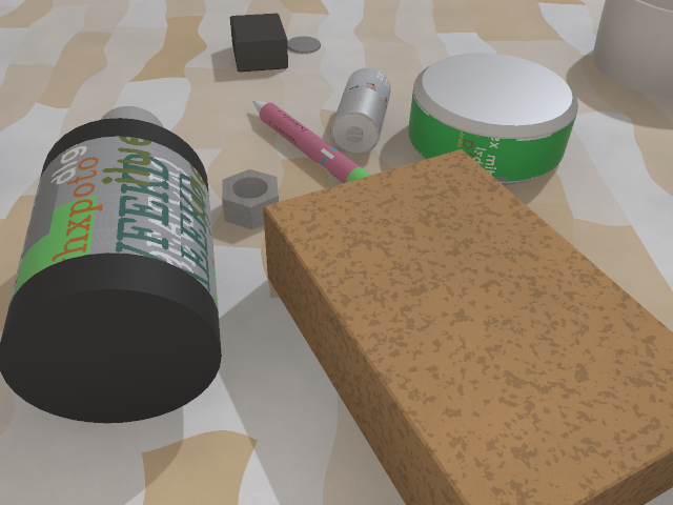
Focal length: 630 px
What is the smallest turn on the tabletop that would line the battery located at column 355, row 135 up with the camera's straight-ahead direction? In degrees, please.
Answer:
about 9°
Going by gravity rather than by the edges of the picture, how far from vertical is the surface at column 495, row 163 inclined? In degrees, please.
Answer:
about 0°
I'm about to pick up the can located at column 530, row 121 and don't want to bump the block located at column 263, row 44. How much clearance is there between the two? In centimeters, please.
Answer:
about 10 centimetres
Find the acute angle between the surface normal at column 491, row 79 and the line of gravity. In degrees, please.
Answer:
about 0°
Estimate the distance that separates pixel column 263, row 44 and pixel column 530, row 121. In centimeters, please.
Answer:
about 18 centimetres
